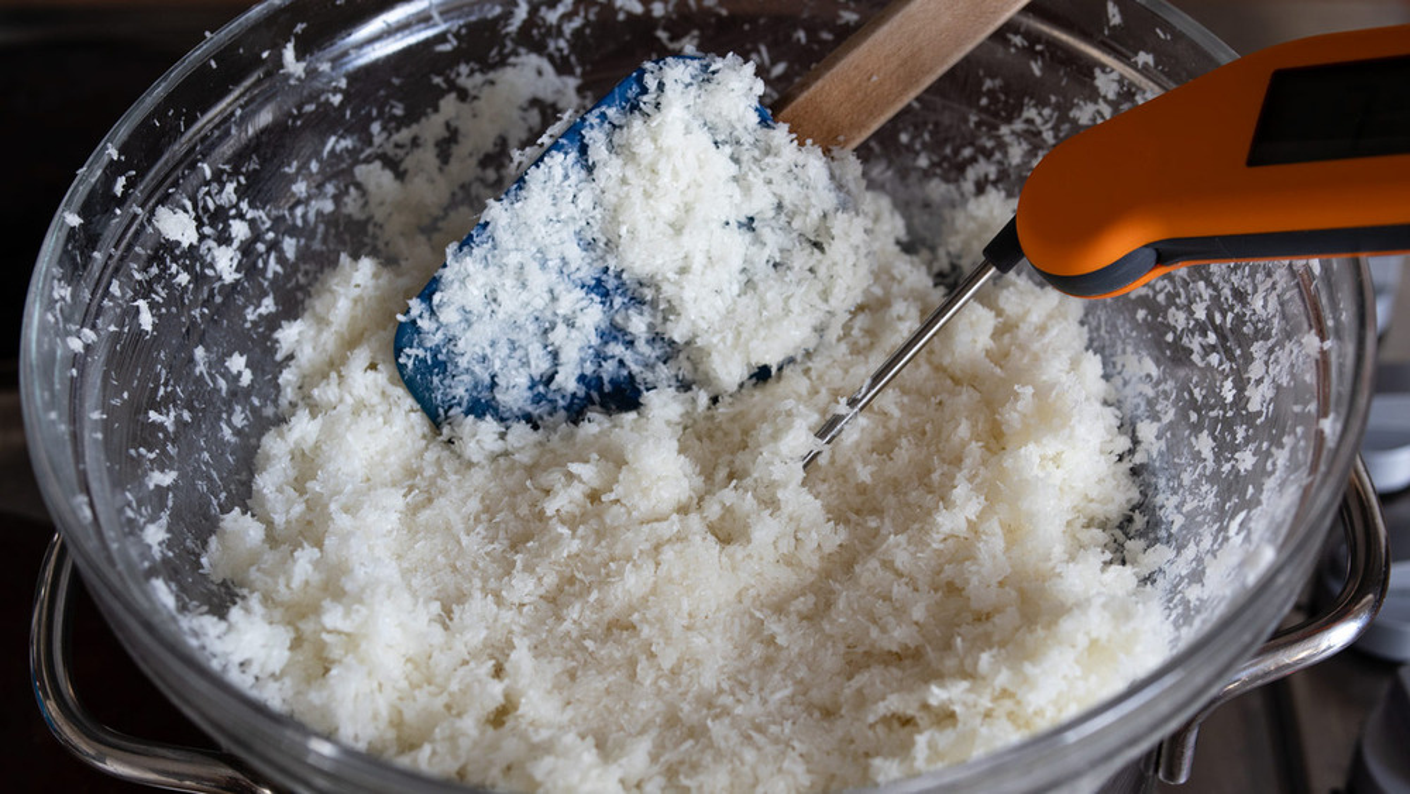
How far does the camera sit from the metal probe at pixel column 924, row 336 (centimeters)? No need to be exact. 27
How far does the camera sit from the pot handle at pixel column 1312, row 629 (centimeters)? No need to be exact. 23
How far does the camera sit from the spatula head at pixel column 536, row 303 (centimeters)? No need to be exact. 27
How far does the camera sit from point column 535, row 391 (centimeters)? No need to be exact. 28
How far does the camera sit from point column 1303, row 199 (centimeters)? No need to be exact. 21
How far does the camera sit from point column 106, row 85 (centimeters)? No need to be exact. 35
